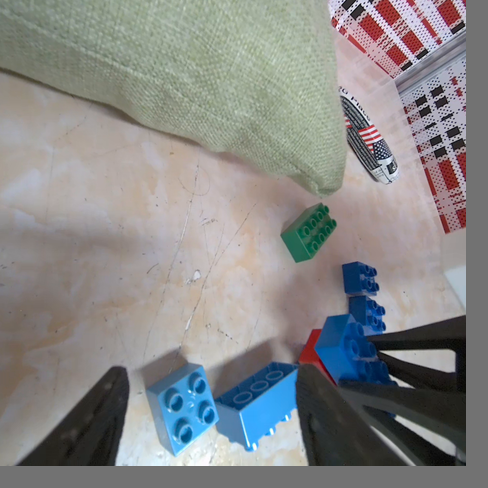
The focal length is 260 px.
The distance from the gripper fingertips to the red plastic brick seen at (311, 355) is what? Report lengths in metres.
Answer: Around 0.130 m.
